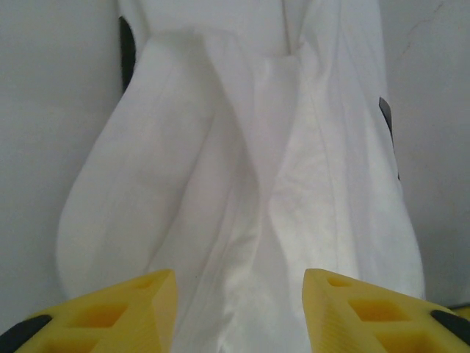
The alignment correction needed for the t-shirt seen at (242, 162) in the gripper's frame is 0.2 cm to the right and 1.0 cm up.
Along the tool axis, the t-shirt seen at (242, 162) sits beyond the tool tip by 7.7 cm.
